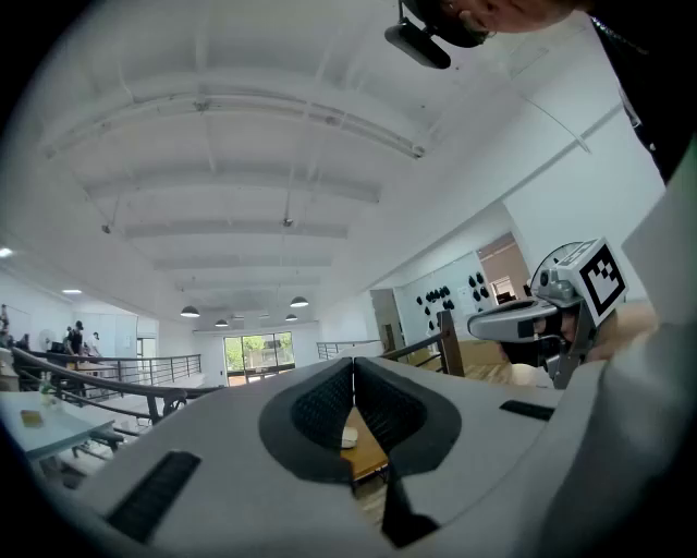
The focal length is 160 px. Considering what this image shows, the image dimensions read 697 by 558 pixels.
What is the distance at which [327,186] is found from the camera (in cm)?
254.1

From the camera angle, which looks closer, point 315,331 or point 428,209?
point 428,209

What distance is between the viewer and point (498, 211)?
63.07 inches

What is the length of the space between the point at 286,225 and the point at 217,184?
123.6 cm

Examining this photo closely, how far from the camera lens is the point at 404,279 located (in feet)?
15.186

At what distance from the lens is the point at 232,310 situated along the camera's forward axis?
19.079 ft

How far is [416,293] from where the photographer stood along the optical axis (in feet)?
15.257

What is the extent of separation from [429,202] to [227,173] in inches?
116.95

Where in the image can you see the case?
(349, 437)

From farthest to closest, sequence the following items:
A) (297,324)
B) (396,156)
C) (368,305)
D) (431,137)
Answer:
(297,324) → (368,305) → (396,156) → (431,137)

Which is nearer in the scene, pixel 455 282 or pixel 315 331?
pixel 455 282

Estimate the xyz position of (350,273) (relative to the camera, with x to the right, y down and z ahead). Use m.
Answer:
(-0.016, -0.135, 4.223)

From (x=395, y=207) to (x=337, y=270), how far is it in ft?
8.937

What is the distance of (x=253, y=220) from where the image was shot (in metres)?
3.053

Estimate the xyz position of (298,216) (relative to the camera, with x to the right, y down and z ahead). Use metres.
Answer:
(-1.090, -1.305, 3.256)

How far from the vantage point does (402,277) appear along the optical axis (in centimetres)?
443.1

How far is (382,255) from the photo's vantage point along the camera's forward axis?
3101 millimetres

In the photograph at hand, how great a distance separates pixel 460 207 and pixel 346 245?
2.949 meters
